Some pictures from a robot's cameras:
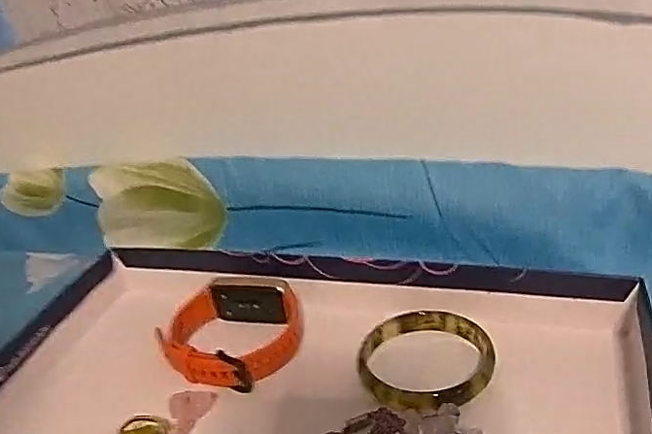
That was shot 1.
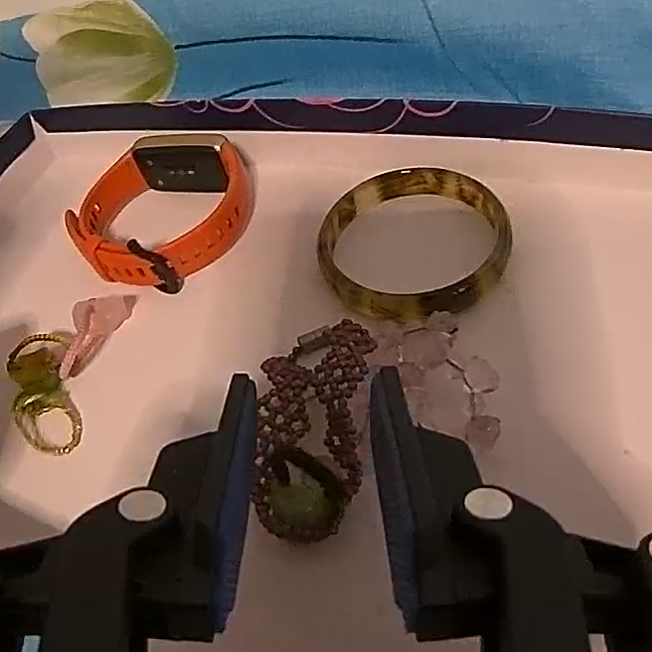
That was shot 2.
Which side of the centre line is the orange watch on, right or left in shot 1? left
